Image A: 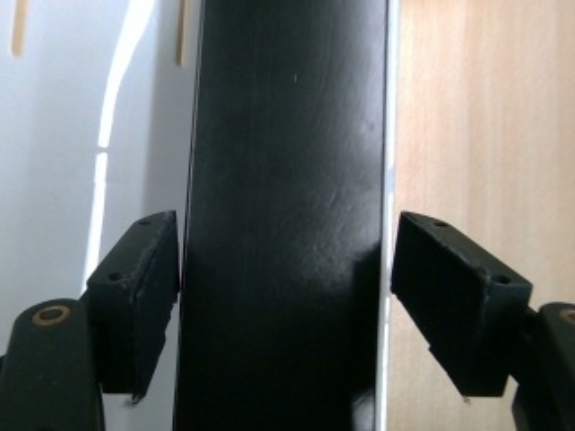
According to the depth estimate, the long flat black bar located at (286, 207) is 8 cm from the camera.
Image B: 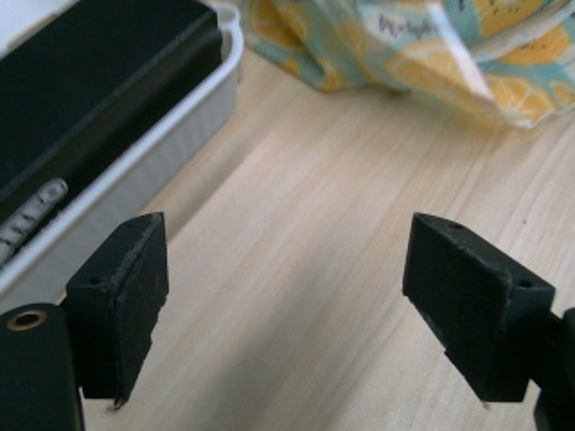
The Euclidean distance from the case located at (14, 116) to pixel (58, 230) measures 4 cm.
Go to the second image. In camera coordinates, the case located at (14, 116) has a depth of 12 cm.
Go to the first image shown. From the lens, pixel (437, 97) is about 17 cm away.
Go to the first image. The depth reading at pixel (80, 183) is 14 cm.
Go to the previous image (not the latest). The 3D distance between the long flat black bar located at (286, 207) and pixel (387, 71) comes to 4 cm.
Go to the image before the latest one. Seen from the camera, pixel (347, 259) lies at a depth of 8 cm.
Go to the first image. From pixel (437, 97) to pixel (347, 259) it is 11 cm.
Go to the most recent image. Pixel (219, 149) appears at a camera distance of 19 cm.
